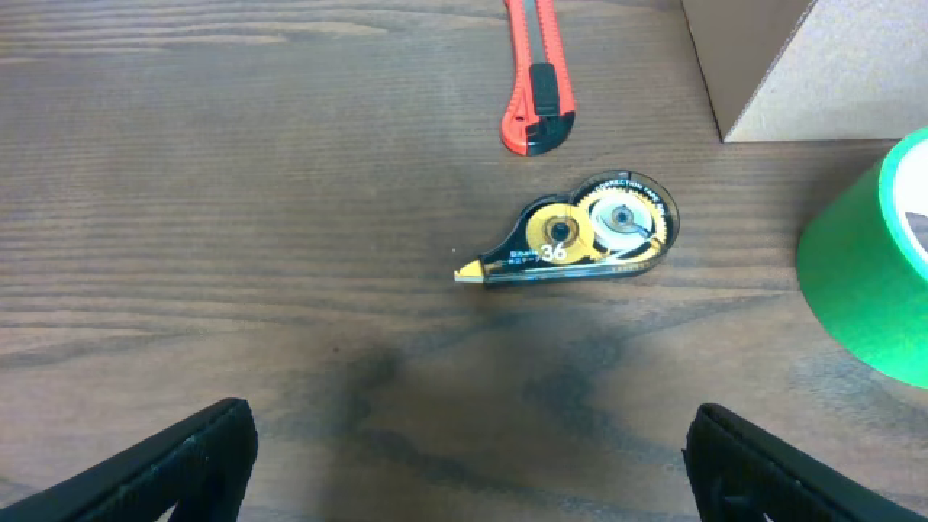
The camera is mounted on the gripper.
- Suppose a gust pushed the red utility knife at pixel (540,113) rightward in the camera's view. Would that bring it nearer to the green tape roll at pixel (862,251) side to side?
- yes
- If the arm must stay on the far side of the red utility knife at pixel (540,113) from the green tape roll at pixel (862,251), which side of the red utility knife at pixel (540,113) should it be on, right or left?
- left
